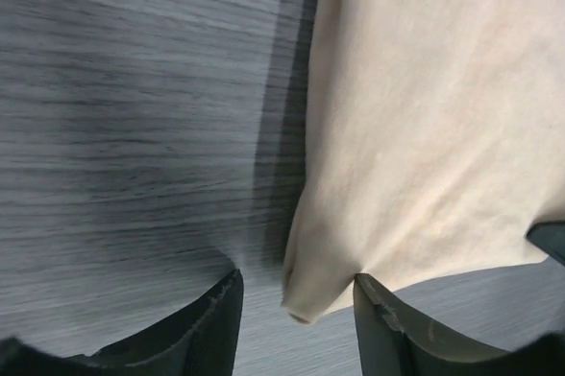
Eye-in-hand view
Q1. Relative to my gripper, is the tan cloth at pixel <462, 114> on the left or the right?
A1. right

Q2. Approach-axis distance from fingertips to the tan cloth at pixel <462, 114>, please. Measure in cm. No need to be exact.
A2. around 5 centimeters

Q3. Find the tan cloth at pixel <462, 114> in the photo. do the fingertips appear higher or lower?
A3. lower

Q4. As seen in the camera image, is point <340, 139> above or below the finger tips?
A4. above

